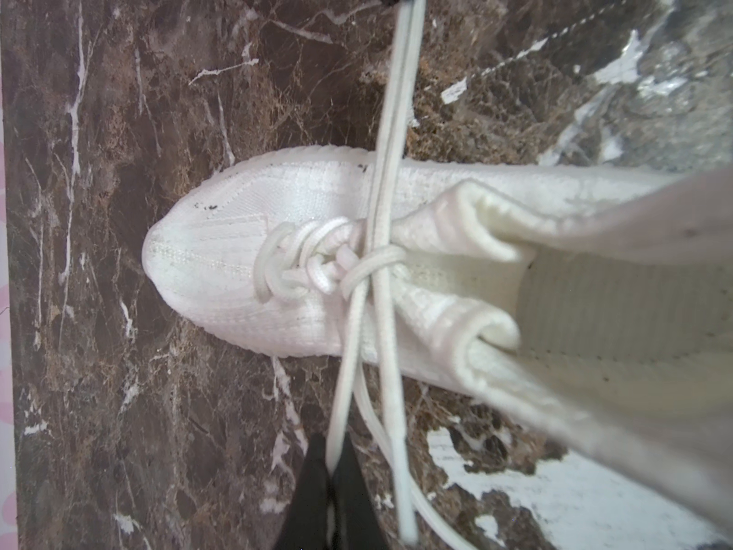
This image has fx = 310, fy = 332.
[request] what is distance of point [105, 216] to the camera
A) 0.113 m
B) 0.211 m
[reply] B)
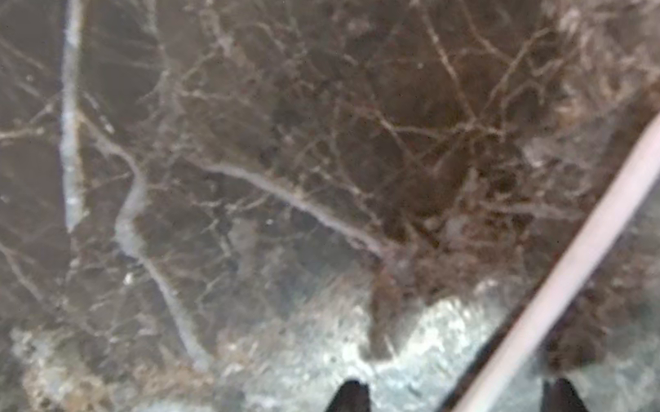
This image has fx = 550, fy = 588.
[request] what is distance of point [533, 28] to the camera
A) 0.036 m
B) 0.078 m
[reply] B)
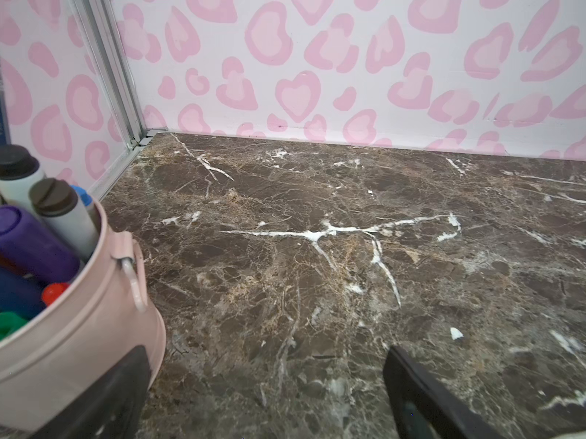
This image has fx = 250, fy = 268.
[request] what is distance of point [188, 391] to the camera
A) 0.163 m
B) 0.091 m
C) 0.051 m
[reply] A)
